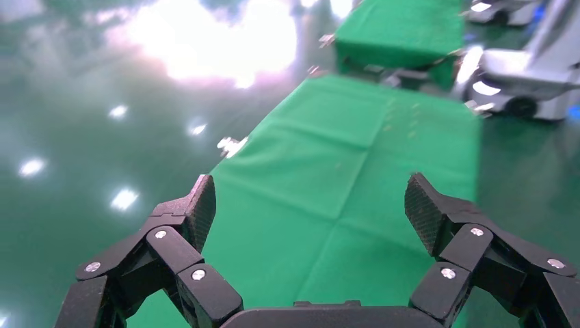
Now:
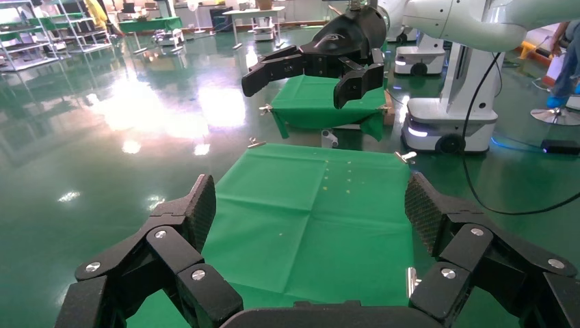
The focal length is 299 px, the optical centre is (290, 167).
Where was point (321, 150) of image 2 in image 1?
[385, 90]
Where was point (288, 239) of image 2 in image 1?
[345, 172]
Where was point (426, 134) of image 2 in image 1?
[495, 92]
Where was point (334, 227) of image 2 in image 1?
[393, 168]
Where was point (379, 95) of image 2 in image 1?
[453, 39]
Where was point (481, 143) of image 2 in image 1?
[558, 111]
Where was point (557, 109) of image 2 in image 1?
out of view
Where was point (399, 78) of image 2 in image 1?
[473, 26]
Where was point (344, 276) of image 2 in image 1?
[399, 216]
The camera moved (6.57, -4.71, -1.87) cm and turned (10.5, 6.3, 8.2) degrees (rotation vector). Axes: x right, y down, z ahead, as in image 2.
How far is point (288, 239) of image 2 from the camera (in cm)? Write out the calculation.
Match in image 1: (345, 172)
Lens distortion: small
Corrected for the turn = (345, 172) rotated by (-10.5, -6.3, -8.2) degrees = (316, 221)
Disparity in x = 316 − 288 = 28 px
Pixels from centre = 316 − 290 = 26 px
Depth = (focal length × move right − pixels from centre × move ahead) ÷ disparity = (299 × 6.57 − 26 × (-1.87)) ÷ 28 = (1964.43 − (-48.62)) ÷ 28 = 2013.05 ÷ 28 = 71.9 cm
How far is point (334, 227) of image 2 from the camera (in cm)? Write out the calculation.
Match in image 1: (393, 168)
Lens distortion: small
Corrected for the turn = (393, 168) rotated by (-10.5, -6.3, -8.2) degrees = (362, 210)
Disparity in x = 362 − 334 = 28 px
Pixels from centre = 362 − 290 = 72 px
Depth = (focal length × move right − pixels from centre × move ahead) ÷ disparity = (299 × 6.57 − 72 × (-1.87)) ÷ 28 = (1964.43 − (-134.64)) ÷ 28 = 2099.07 ÷ 28 = 75.0 cm
